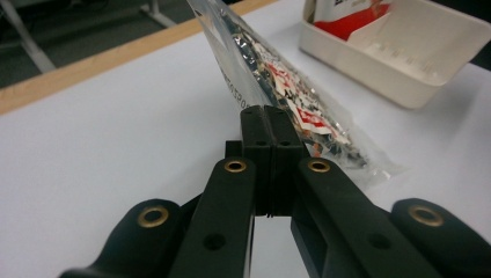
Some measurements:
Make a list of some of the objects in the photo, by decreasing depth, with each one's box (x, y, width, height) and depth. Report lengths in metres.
white plastic bin: [300, 0, 191, 109]; 0.417 m
red and white packet: [314, 0, 77, 41]; 0.375 m

